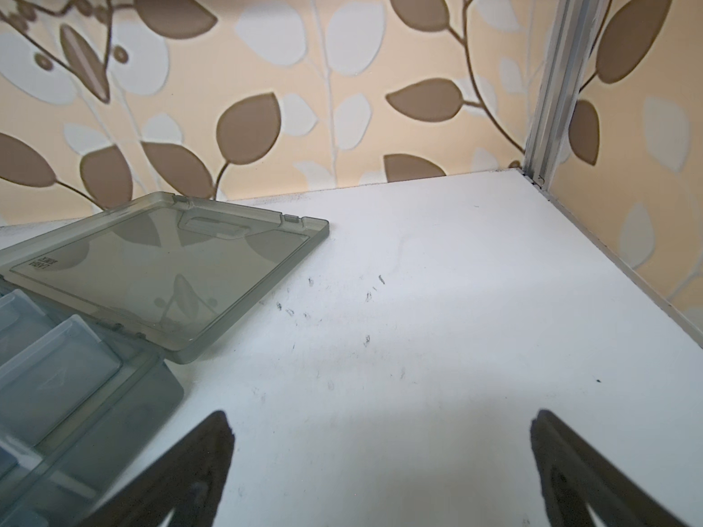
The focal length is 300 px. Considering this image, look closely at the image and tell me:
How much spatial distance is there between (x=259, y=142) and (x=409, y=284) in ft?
1.02

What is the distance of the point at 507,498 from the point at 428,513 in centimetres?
4.3

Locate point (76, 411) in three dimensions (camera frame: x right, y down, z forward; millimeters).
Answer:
(-192, 97, 238)

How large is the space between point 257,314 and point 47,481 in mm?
146

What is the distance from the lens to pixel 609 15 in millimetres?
320

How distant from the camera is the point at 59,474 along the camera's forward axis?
169 millimetres

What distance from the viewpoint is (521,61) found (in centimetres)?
38.8

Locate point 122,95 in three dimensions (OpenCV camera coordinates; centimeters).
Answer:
(-29.3, -20.4, 41.8)

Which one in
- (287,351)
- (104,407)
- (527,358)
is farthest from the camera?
(287,351)

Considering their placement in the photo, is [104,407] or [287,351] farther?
[287,351]

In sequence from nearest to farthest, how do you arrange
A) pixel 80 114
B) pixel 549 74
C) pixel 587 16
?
pixel 587 16, pixel 549 74, pixel 80 114

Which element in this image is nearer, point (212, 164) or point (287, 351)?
point (287, 351)

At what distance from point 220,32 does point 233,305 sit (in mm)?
325

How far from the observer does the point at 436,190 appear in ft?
1.37

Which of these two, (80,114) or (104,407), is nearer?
(104,407)

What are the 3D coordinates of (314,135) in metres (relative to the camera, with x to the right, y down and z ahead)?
(-0.051, -0.176, 0.446)

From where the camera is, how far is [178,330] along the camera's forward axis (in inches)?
10.89

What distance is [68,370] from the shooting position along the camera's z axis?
231mm

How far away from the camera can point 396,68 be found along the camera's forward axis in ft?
1.30

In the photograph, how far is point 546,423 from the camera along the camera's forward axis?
0.08 meters

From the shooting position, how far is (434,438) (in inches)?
7.32

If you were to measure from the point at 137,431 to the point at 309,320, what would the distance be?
0.13 meters

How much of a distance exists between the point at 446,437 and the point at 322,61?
414 millimetres
